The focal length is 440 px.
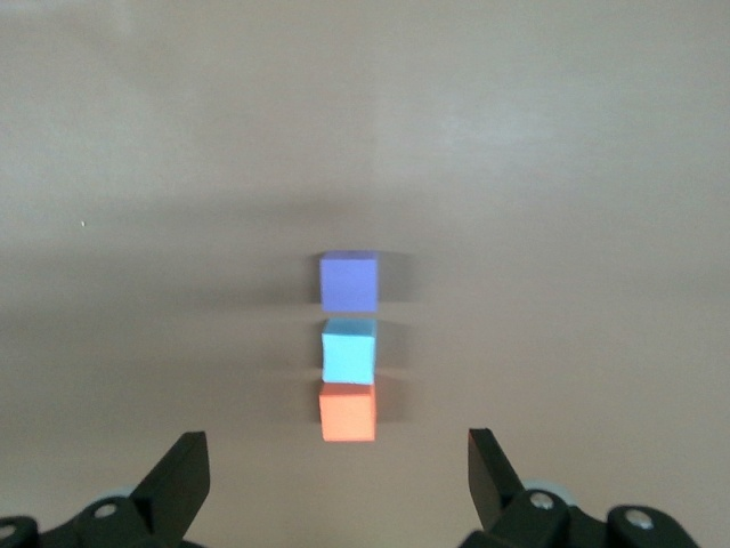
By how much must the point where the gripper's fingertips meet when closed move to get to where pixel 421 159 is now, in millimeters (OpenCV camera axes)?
(72, -192, 339)

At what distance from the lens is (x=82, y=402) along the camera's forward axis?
0.612 m

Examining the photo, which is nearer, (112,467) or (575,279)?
(575,279)

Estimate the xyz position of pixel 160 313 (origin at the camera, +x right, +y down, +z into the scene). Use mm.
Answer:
(-270, 49, 570)

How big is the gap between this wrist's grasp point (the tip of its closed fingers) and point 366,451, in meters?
0.476

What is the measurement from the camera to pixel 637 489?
0.591 m

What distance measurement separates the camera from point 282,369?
0.581 metres

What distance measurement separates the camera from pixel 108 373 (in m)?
0.598

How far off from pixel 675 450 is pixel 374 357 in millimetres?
414

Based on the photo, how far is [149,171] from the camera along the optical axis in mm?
525

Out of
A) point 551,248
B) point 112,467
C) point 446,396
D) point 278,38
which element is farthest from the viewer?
point 112,467

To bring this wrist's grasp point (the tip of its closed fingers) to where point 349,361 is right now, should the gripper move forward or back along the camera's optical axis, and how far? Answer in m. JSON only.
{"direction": "forward", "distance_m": 0.349}

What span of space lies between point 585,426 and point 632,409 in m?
0.062

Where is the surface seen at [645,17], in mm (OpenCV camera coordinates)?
(287, -267, 453)

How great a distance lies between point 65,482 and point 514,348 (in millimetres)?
675

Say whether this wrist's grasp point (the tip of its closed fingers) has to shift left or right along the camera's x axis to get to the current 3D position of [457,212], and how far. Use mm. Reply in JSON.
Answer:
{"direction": "right", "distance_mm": 116}

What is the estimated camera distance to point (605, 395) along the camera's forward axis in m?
0.561

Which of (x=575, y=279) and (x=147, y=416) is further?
(x=147, y=416)

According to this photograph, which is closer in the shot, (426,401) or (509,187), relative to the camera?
(509,187)

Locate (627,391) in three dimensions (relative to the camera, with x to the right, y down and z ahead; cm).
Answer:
(33.1, 14.7, 55.7)

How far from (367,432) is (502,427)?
7.30 inches

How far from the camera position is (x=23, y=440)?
63.3cm

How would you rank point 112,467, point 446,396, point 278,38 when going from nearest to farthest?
point 278,38 < point 446,396 < point 112,467

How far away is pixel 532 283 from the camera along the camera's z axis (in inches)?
20.89

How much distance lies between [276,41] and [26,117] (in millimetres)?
313

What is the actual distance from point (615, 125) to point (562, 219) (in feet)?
0.375

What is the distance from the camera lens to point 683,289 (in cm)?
52.0
